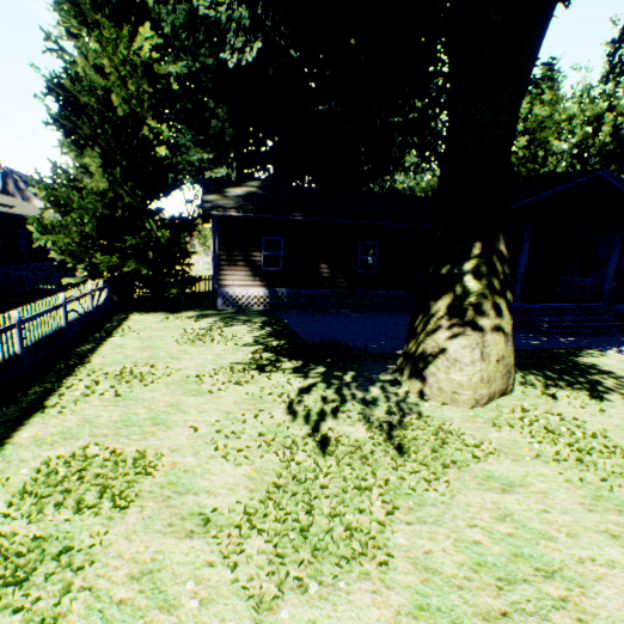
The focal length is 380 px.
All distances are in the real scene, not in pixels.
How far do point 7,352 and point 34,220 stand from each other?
930cm

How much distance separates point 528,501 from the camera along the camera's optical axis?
15.8ft

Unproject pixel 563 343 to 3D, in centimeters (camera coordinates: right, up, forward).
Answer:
(932, -123, 1445)

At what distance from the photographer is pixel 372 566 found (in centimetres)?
363

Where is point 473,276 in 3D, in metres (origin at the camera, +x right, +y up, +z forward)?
(3.36, 0.70, 8.15)

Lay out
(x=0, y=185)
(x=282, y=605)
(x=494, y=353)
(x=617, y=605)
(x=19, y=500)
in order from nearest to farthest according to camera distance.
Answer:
(x=282, y=605), (x=617, y=605), (x=19, y=500), (x=494, y=353), (x=0, y=185)

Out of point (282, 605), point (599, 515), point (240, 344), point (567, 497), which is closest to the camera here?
point (282, 605)

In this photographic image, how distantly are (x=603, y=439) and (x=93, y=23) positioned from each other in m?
19.9

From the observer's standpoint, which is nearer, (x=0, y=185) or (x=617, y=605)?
(x=617, y=605)

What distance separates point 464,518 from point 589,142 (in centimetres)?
4183

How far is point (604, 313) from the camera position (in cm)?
1767

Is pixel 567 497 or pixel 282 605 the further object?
pixel 567 497

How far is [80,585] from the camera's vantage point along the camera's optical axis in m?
3.20

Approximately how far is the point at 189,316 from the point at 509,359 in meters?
12.5

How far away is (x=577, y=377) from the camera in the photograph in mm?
10316

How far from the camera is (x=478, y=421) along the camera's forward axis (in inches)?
282

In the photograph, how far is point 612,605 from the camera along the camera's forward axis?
336cm

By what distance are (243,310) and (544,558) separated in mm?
16100

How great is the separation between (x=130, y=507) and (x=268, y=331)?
995 centimetres

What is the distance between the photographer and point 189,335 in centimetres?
1272

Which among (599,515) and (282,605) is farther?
(599,515)

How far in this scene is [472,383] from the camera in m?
7.72

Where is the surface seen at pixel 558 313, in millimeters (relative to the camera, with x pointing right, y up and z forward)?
(10672, -148, 16963)
